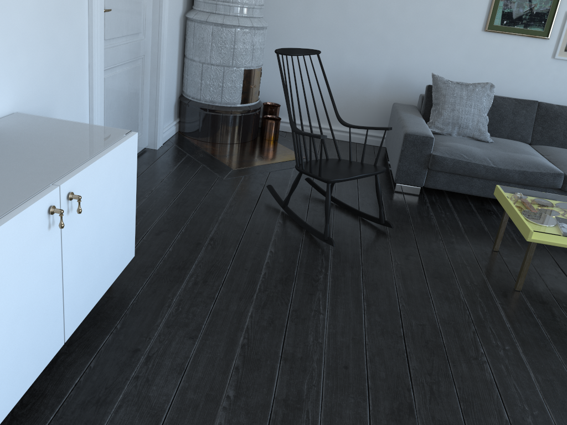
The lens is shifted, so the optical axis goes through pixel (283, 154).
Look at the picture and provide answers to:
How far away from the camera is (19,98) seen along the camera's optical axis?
214cm

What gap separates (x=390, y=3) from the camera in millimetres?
4389

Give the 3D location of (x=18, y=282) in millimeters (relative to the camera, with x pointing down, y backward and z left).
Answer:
(363, -1380, 750)

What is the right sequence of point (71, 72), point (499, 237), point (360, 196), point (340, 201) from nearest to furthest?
1. point (71, 72)
2. point (499, 237)
3. point (340, 201)
4. point (360, 196)

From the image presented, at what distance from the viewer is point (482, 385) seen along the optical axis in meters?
1.95

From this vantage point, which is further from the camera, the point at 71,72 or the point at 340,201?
the point at 340,201

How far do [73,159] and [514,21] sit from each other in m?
8.04

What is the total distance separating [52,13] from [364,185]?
2455mm

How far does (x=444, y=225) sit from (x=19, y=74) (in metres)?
2.66

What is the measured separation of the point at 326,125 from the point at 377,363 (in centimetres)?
306

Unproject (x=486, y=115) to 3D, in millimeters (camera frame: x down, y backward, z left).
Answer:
(-320, -4047, -1684)

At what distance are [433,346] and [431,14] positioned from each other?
3.14 meters

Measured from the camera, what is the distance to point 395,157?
385 cm

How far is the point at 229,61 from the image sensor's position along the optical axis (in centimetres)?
407

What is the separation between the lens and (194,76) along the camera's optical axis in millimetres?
4182

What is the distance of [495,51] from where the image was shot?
4408 mm

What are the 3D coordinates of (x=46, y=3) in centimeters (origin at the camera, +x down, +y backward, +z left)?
(-69, -223, 108)

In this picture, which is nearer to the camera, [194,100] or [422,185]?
[422,185]

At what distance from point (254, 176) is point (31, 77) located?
1.81 metres

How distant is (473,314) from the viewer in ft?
7.84

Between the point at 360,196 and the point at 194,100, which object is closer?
the point at 360,196

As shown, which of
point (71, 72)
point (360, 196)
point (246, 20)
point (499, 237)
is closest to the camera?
point (71, 72)

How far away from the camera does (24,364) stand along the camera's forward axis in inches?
58.2
